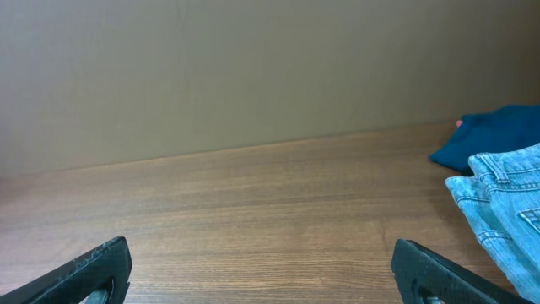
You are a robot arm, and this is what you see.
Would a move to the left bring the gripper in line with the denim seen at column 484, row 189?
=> nope
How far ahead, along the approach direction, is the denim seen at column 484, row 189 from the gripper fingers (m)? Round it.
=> about 0.19 meters
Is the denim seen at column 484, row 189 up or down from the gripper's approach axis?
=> down
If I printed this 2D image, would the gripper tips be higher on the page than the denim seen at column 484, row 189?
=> nope
